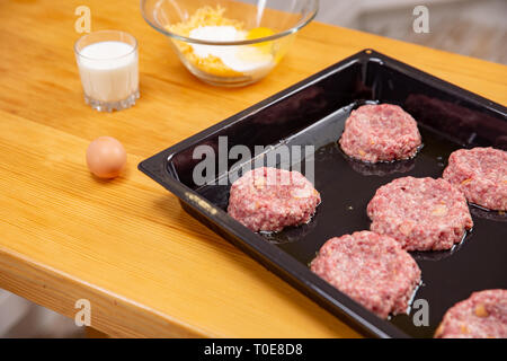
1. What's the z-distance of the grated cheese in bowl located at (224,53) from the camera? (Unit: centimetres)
99.6 cm
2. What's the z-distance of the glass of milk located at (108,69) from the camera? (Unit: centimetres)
96.6 cm
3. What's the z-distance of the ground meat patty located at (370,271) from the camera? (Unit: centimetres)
77.6 cm
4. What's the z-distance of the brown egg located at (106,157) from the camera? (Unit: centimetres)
87.4 cm
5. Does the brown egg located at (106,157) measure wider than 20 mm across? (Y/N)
Y
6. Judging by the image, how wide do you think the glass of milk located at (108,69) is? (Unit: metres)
0.068 m
